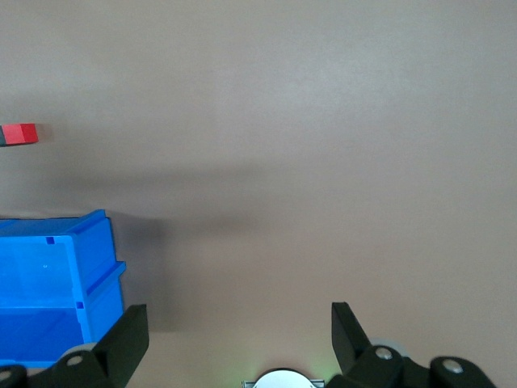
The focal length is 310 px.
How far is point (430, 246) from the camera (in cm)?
61.2
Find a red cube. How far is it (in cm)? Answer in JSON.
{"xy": [19, 133], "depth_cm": 56.2}
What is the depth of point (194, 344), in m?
0.703
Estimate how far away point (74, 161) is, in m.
0.616
